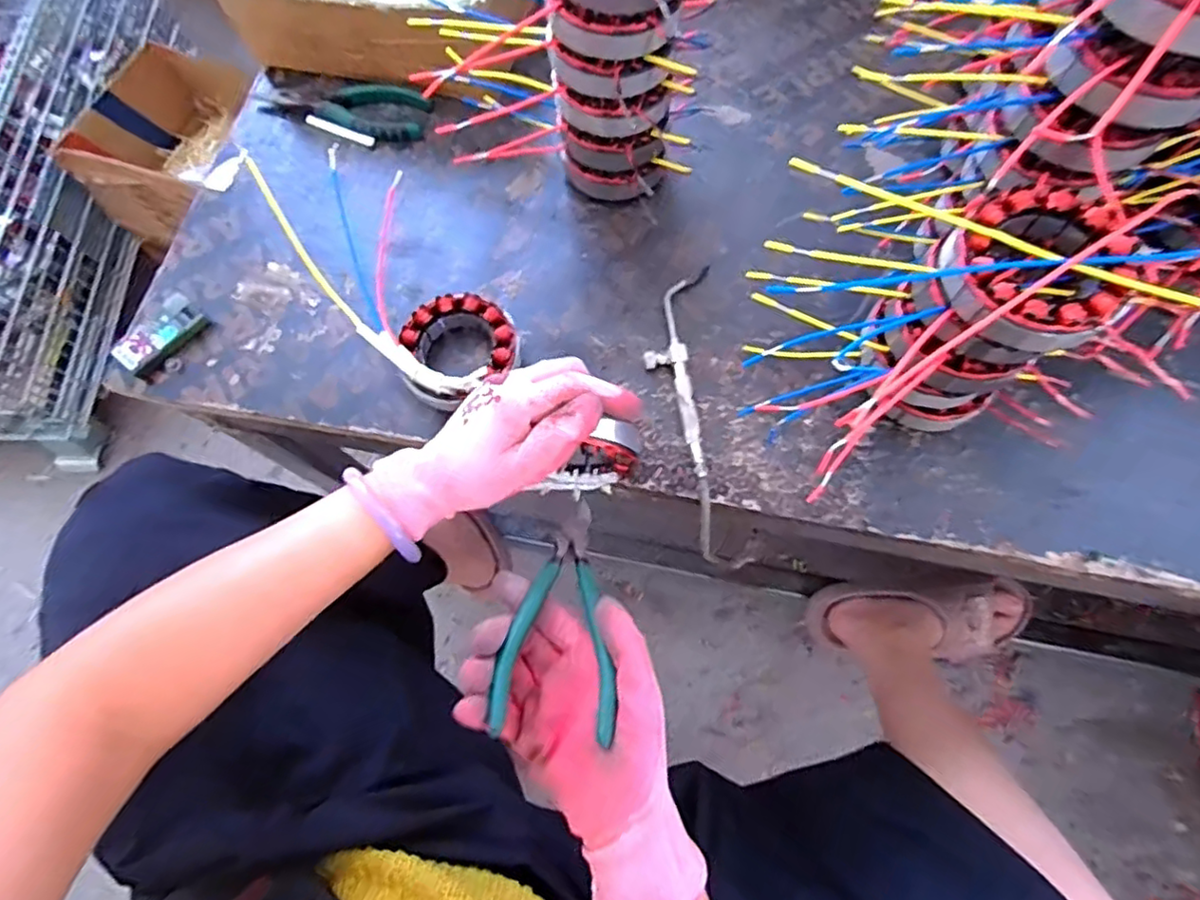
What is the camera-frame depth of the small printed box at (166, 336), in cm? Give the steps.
Opposite edges: (124, 369), (194, 306)
Real span across the line of sight ≈ 7.4 cm
Span in the image = √((194 - 124)² + (369 - 306)²) = 94 px
Focal length ≈ 620 px
Depth = focal length × real span / span in the image = 620 × 7.4 / 94 = 48.8 cm
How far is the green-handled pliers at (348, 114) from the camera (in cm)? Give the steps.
Opposite edges: (260, 110), (433, 110)
Real span across the line of sight ≈ 15.5 cm
Span in the image = 433 - 260 = 173 px
Depth = focal length × real span / span in the image = 620 × 15.5 / 173 = 55.5 cm
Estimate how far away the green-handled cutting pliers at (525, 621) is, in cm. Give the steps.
Opposite edges: (583, 500), (493, 737)
Real span across the line of sight ≈ 14.4 cm
Span in the image = √((583 - 493)² + (737 - 500)²) = 254 px
Depth = focal length × real span / span in the image = 620 × 14.4 / 254 = 35.1 cm
